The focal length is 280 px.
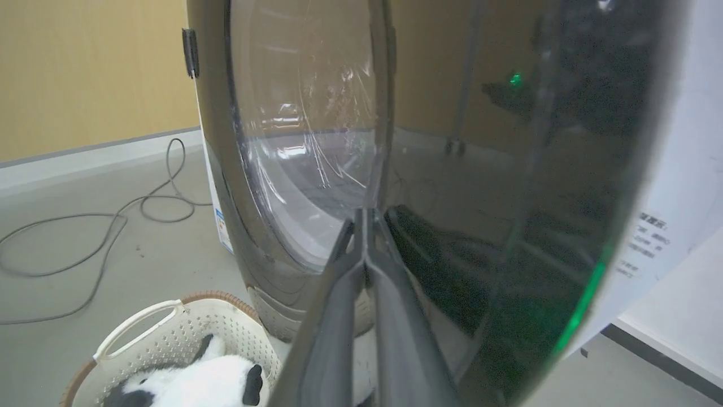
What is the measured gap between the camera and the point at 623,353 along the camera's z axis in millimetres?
637

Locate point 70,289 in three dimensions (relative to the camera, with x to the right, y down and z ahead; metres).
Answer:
(-0.596, 0.177, 0.533)

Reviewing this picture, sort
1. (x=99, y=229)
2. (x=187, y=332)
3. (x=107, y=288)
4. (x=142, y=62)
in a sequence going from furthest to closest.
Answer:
(x=142, y=62) > (x=99, y=229) > (x=107, y=288) > (x=187, y=332)

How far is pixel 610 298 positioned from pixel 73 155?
1206 mm

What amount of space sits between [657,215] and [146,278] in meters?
0.795

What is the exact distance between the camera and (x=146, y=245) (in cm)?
65.4

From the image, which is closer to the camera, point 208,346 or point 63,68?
point 208,346

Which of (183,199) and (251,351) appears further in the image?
(183,199)

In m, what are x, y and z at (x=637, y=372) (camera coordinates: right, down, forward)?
(0.645, 0.397, 0.603)

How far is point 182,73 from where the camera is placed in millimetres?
894

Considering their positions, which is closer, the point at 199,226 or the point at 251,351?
the point at 251,351

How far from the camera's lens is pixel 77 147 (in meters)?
0.778

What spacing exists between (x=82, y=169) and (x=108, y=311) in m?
0.560

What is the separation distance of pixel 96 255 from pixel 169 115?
529 mm

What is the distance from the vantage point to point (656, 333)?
1.947 ft

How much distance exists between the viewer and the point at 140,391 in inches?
13.44

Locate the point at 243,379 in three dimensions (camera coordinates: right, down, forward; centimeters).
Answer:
(-16.3, 24.4, 37.3)

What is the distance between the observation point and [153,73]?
82.8cm

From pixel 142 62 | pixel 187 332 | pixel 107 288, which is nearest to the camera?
pixel 187 332

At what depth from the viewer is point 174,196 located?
80.5cm

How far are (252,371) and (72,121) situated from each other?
88.8cm

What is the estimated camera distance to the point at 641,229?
170mm

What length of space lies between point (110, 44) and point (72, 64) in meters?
0.107
